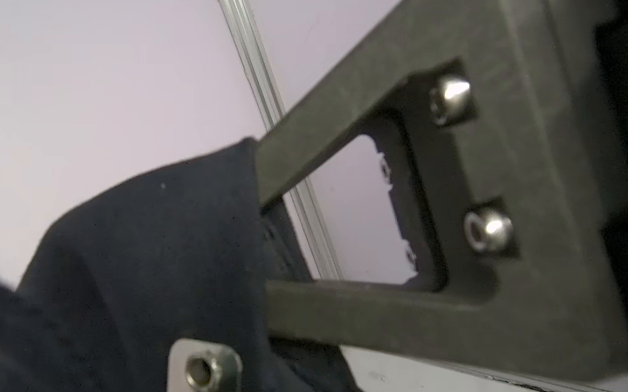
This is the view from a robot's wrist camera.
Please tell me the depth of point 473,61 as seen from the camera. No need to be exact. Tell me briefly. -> Point 473,61 sits about 3 inches away.
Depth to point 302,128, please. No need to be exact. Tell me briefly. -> 3 inches.
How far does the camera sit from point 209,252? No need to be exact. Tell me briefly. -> Depth: 3 inches.
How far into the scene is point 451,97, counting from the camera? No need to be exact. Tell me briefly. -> Depth: 3 inches.
